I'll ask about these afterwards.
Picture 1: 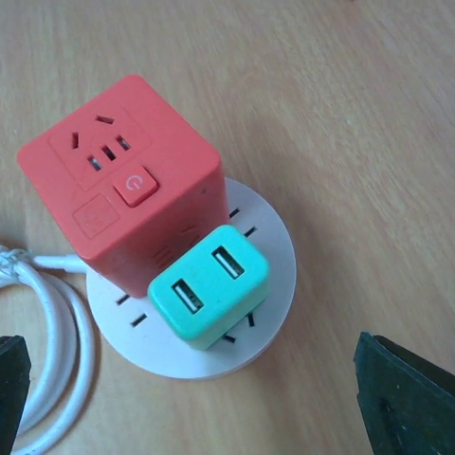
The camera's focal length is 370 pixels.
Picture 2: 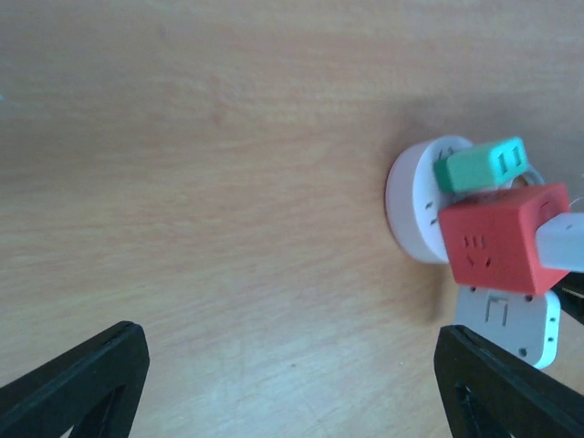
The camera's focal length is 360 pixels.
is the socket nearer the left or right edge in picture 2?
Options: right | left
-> right
